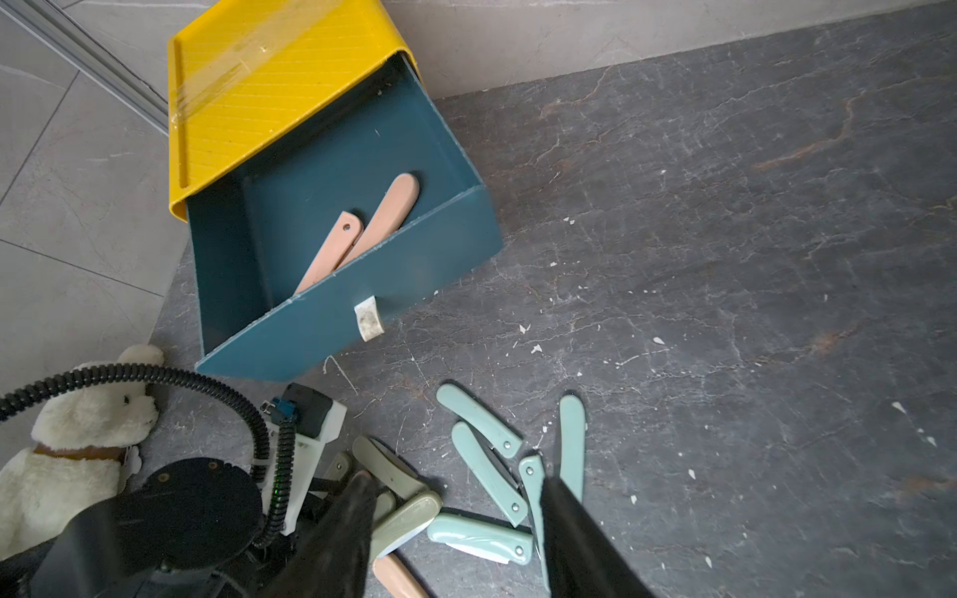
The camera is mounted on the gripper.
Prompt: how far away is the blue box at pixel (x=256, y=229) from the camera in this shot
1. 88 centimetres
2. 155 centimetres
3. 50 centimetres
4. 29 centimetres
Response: 4. 29 centimetres

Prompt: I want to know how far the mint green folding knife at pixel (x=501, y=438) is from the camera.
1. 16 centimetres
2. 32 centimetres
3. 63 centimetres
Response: 2. 32 centimetres

